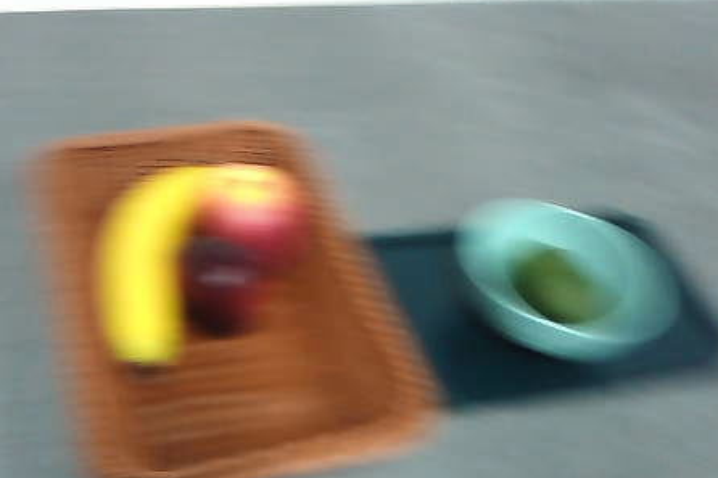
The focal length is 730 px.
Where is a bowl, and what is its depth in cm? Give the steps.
Pixel: (501, 230)
Edge pixels: (456, 247), (673, 319)
Size in pixels = √((673 − 456)² + (319 − 247)²) = 229 px
Actual size ≈ 16.9 cm
Depth = focal length × actual size / size in pixels = 730 × 16.9 / 229 = 53.9 cm
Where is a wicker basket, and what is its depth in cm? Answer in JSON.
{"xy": [325, 387], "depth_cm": 47.8}
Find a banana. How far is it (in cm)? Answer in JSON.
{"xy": [144, 234], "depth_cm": 49.4}
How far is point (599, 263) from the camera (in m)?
0.53
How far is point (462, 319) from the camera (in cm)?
53.7
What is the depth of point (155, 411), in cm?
45.6
